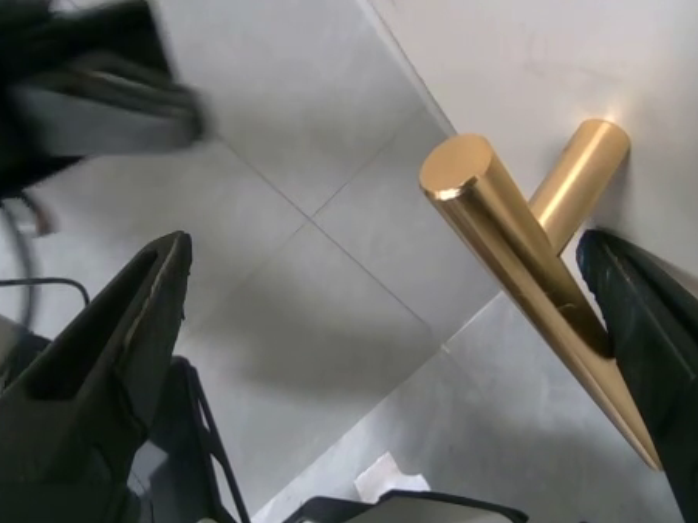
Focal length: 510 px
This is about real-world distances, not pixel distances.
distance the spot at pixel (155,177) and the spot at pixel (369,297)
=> Approx. 339 millimeters
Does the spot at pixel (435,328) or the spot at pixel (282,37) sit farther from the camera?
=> The spot at pixel (435,328)
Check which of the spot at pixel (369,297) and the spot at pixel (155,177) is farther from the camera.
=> The spot at pixel (369,297)
